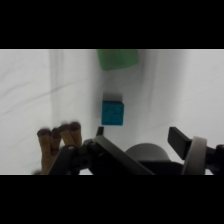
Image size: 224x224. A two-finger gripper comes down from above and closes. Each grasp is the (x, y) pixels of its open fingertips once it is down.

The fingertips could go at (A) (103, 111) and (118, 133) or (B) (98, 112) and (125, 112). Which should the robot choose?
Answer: B

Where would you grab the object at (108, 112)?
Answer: [[98, 111], [125, 112]]

